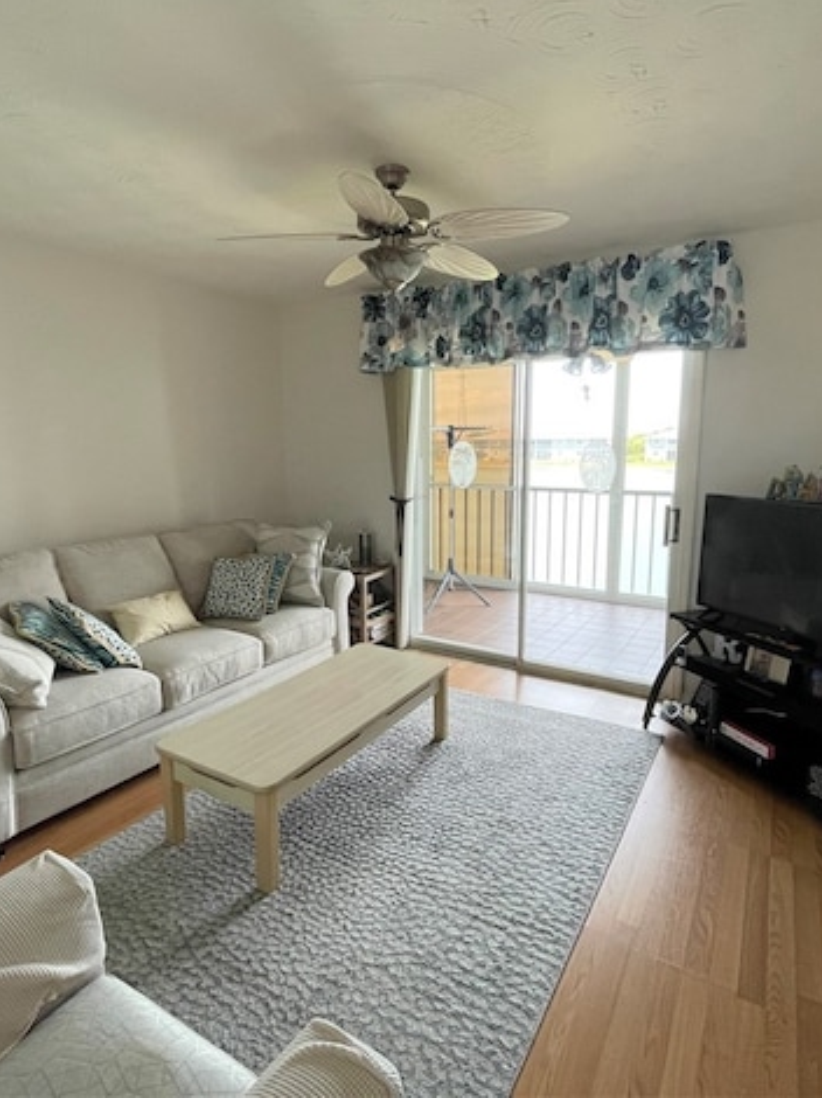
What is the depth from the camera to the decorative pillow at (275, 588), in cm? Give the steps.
Edge pixels: (272, 553), (273, 613)
True size across the view ≈ 34.0 cm
Size in pixels = √((273 − 272)² + (613 − 553)²) = 60 px
Focal length ≈ 590 px
Distance = focal length × true size / size in pixels = 590 × 34.0 / 60 = 334.3 cm
